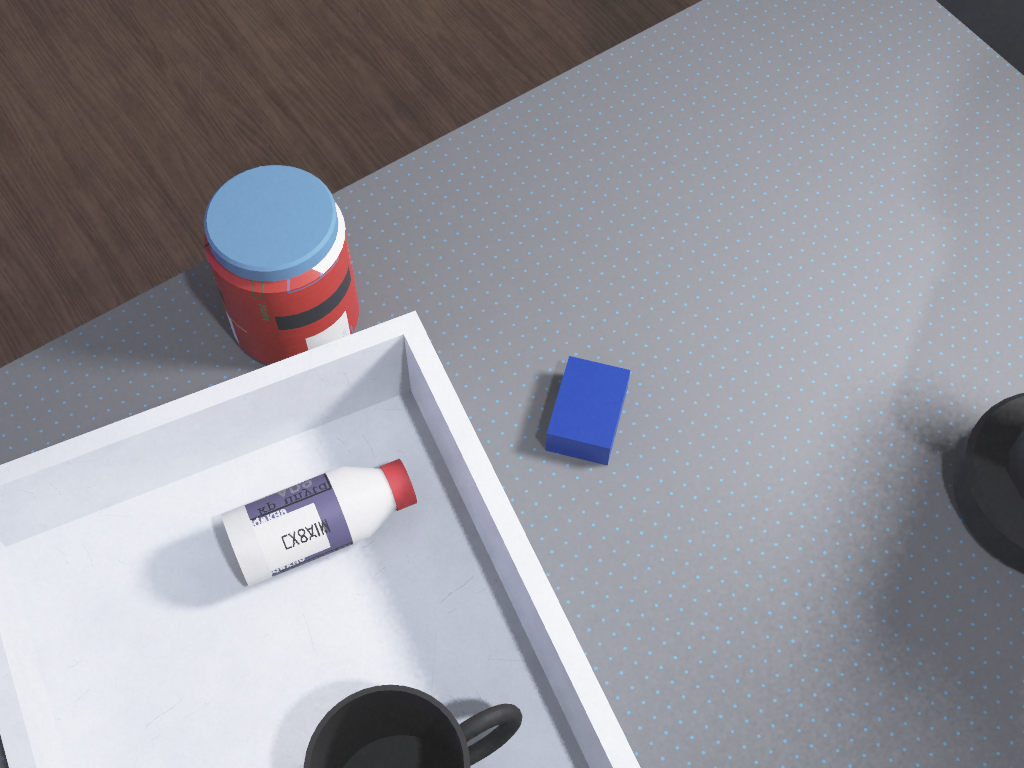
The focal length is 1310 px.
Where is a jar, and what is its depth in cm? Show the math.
Position in the image: (281, 262)
Edge pixels: (216, 281), (346, 237)
Apparent size = sqrt((346 - 216)^2 + (281 - 237)^2) = 137 px
Real size: about 8.5 cm
Depth = focal length * real size / apparent size = 1310 * 8.5 / 137 = 81.3 cm
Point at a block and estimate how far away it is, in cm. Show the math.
Position in the image: (587, 410)
Edge pixels: (575, 457), (599, 363)
Apparent size = sqrt((599 - 575)^2 + (457 - 363)^2) = 97 px
Real size: about 6.5 cm
Depth = focal length * real size / apparent size = 1310 * 6.5 / 97 = 87.8 cm
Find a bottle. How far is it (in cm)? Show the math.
Position in the image: (315, 517)
Edge pixels: (234, 550), (410, 480)
Apparent size = sqrt((410 - 234)^2 + (550 - 480)^2) = 189 px
Real size: about 11.3 cm
Depth = focal length * real size / apparent size = 1310 * 11.3 / 189 = 78.3 cm
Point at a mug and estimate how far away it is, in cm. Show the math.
Position in the image: (405, 732)
Edge pixels: (317, 726), (519, 726)
Apparent size = 519 - 317 = 202 px
Real size: about 11.3 cm
Depth = focal length * real size / apparent size = 1310 * 11.3 / 202 = 73.3 cm
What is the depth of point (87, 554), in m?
0.82
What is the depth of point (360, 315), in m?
0.91
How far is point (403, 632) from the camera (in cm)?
79.3
